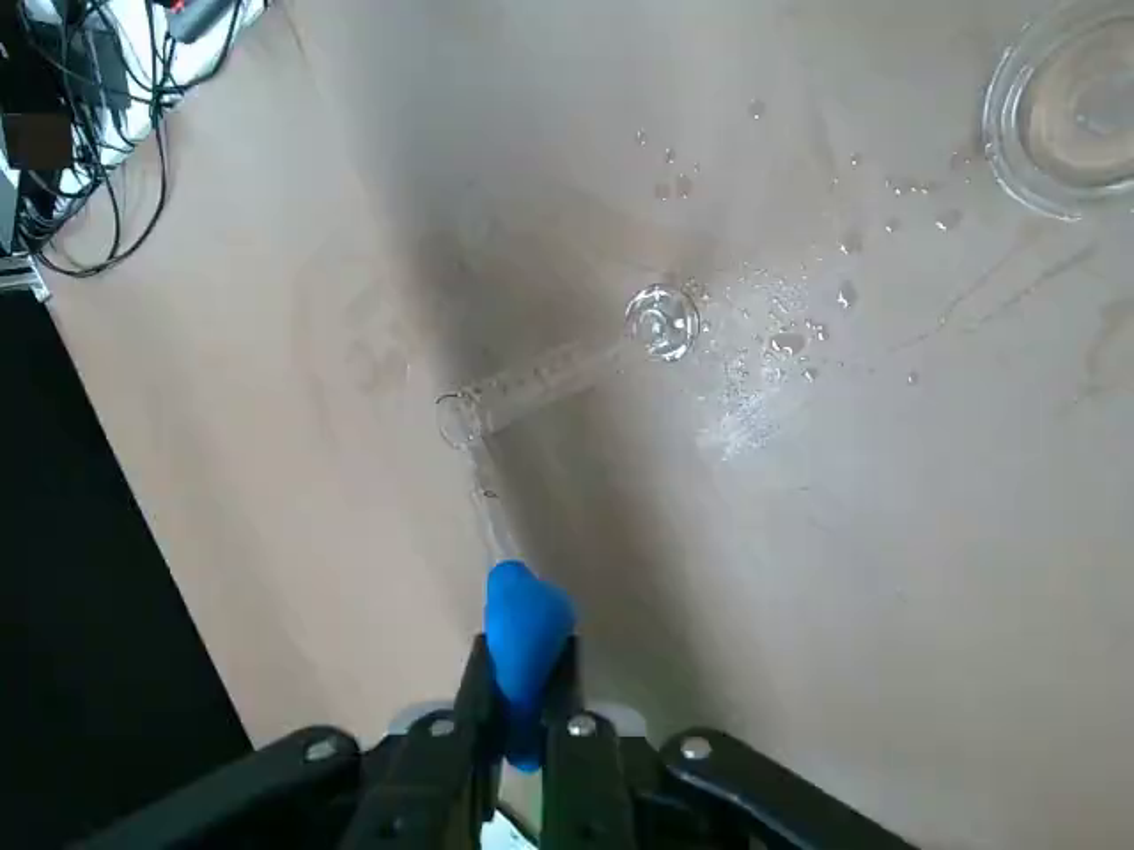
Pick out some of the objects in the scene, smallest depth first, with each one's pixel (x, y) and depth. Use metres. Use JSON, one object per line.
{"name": "clear glass dish", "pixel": [1058, 115], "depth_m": 0.361}
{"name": "clear glass tube", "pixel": [497, 530], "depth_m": 0.715}

